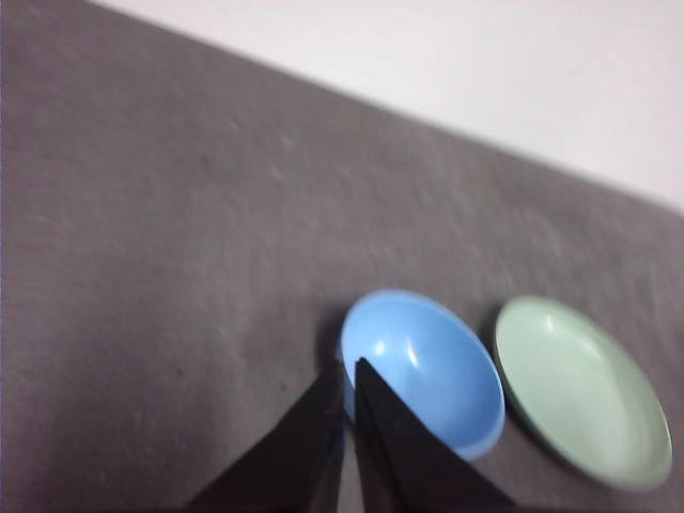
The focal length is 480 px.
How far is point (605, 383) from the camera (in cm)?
51.9
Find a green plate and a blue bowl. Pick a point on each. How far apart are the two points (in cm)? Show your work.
Green plate: pixel (583, 394), depth: about 49.3 cm
Blue bowl: pixel (421, 347), depth: about 41.5 cm
Difference across the image: about 18.5 cm
Depth difference = 49.3 - 41.5 = 7.8 cm
Distance = sqrt(difference across the image^2 + depth difference^2) = sqrt(18.5^2 + 7.8^2) = 20.1 cm
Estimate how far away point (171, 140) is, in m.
0.491
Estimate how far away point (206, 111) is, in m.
0.552
